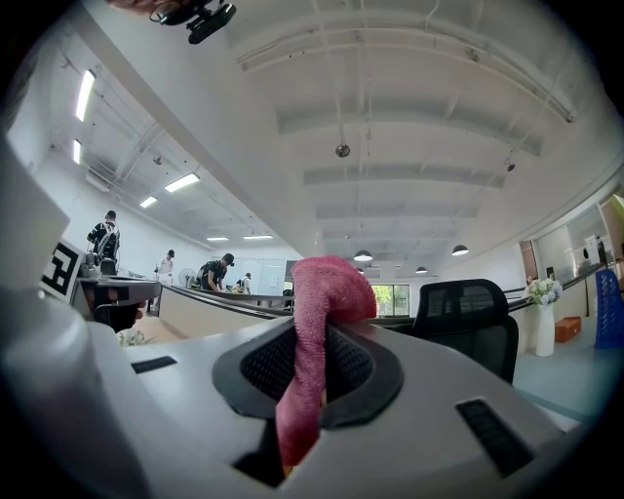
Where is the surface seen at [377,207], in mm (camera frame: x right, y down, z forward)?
(1850, -1106, 3998)

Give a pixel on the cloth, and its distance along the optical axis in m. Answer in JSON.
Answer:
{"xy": [318, 330], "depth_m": 0.087}

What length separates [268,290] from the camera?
5168 millimetres

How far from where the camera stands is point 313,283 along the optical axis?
0.10 m

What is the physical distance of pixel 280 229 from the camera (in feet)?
8.51

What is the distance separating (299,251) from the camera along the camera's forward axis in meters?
3.72

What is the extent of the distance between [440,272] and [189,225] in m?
10.82

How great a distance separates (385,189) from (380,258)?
12.703ft

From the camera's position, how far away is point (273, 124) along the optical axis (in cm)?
190.6

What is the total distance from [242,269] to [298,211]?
154.51 inches

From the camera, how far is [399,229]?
470.8cm

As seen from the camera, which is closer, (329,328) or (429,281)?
(329,328)

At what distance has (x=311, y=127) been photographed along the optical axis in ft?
6.53

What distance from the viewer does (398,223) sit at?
4419mm

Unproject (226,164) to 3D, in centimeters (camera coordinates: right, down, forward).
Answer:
(-87.4, -81.7, 125.0)

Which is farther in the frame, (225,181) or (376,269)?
(376,269)

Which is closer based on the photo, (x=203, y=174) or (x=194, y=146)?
(x=194, y=146)

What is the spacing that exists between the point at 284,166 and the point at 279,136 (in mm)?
516
